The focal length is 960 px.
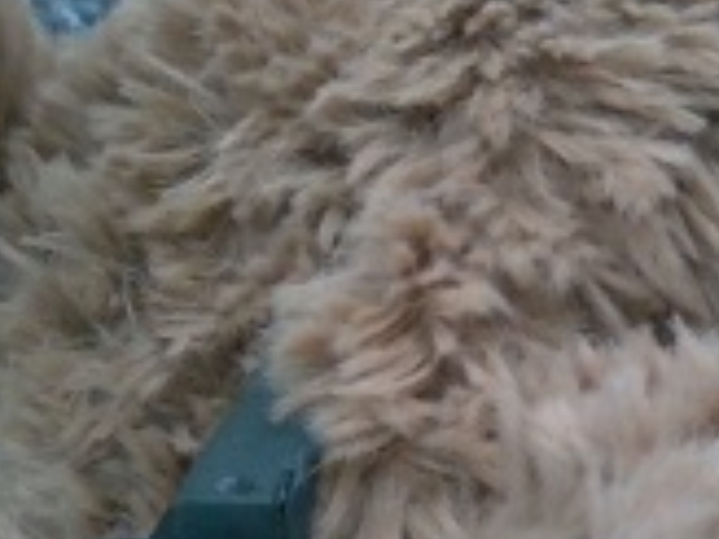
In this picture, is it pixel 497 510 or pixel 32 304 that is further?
pixel 32 304

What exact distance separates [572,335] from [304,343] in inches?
0.91

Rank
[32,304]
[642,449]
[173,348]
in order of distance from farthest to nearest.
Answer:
[32,304]
[173,348]
[642,449]

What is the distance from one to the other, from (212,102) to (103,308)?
28mm

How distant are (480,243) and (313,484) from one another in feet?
0.082

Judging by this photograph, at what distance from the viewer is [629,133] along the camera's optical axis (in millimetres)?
82

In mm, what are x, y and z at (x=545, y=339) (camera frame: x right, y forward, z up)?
(16, 80, -6)

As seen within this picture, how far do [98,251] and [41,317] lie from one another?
15mm

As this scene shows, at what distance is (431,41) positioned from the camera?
92 millimetres

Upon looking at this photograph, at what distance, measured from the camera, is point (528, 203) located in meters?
0.084

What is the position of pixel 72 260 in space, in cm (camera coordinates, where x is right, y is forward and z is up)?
(-3.4, 12.2, 0.1)

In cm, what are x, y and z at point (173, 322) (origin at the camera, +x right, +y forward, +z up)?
(-1.9, 10.5, -0.6)

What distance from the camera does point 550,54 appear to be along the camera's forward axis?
8.7 centimetres

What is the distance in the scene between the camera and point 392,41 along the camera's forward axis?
0.094 metres

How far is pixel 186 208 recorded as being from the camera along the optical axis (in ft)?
0.340

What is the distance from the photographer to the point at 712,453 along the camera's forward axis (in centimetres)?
7.0

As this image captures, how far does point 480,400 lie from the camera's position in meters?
0.078

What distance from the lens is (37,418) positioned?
0.398ft

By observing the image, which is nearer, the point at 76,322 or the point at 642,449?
the point at 642,449

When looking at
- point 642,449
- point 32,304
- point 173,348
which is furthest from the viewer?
point 32,304

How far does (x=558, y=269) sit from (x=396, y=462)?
0.070 feet

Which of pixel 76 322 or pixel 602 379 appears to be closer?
pixel 602 379
